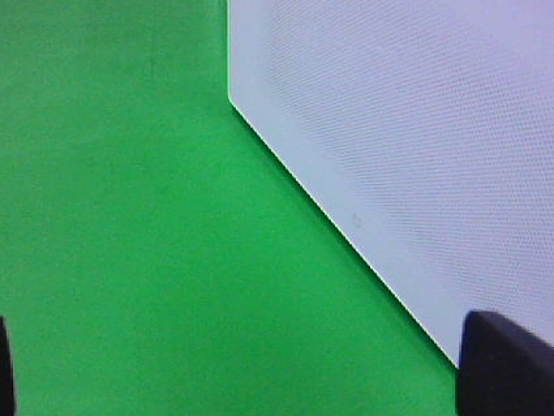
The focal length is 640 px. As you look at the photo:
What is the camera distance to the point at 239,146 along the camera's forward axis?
479 millimetres

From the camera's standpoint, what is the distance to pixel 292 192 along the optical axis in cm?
45.3

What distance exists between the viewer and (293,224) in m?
0.434

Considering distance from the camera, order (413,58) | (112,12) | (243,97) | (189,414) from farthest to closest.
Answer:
(112,12) > (243,97) > (189,414) > (413,58)

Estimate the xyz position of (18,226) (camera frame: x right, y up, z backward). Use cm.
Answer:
(-17.4, -1.2, -42.7)

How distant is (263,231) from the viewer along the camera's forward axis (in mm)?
431

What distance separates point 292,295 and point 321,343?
1.41 inches

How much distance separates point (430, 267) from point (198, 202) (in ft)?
0.567

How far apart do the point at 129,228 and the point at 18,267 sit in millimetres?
74

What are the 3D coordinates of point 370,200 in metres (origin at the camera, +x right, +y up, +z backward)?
(0.052, 0.004, -0.363)

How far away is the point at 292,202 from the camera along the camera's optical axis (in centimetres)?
44.6

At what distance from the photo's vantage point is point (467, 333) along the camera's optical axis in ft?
0.395

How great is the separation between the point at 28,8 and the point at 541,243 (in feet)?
1.646

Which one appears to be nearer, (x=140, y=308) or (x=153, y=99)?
(x=140, y=308)

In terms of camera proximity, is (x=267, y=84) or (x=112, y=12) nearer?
(x=267, y=84)

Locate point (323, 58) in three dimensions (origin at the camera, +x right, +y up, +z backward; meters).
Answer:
(0.025, 0.080, -0.342)

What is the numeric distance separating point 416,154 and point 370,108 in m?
0.035

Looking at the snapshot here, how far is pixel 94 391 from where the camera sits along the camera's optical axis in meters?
0.358

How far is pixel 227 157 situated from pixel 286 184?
0.164 ft

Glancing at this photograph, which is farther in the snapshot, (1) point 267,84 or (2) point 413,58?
(1) point 267,84

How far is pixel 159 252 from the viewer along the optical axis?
418 mm

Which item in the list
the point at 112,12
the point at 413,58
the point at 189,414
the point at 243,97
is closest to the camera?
the point at 413,58

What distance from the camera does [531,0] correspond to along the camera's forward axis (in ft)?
0.715
